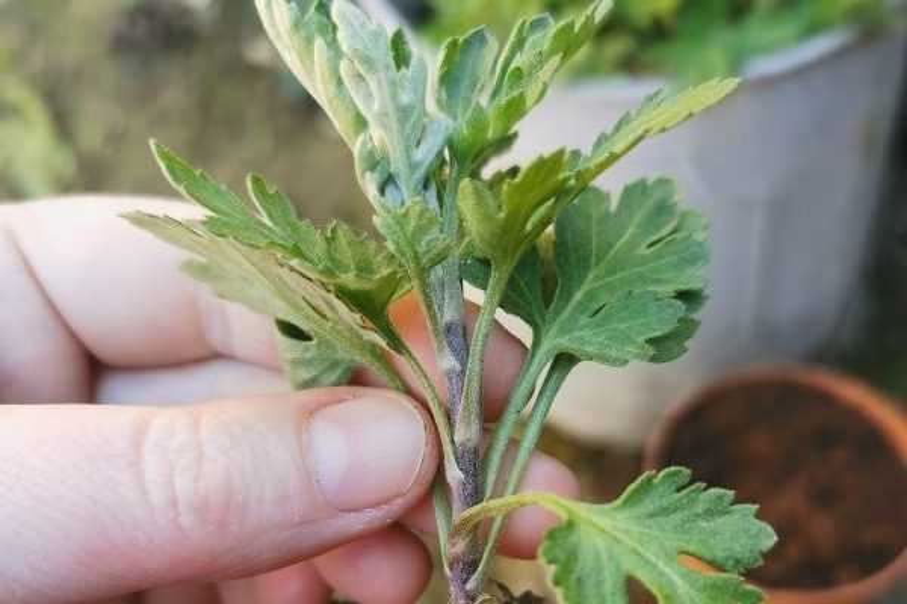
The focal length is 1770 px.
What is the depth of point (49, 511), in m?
0.530
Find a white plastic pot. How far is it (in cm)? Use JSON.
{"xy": [753, 212], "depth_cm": 87.7}
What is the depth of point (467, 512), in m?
0.507
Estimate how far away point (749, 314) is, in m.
0.932
